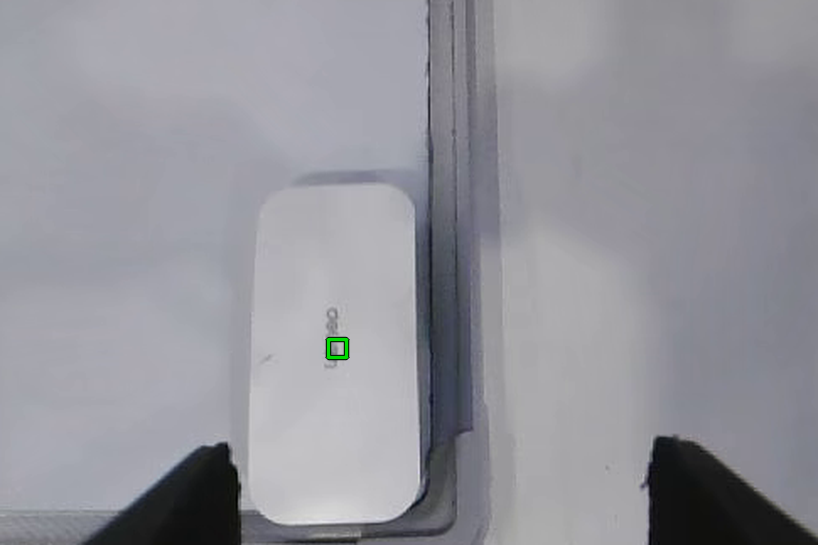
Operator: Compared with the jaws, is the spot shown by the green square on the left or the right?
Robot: left
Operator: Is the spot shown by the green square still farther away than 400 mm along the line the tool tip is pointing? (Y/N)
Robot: N
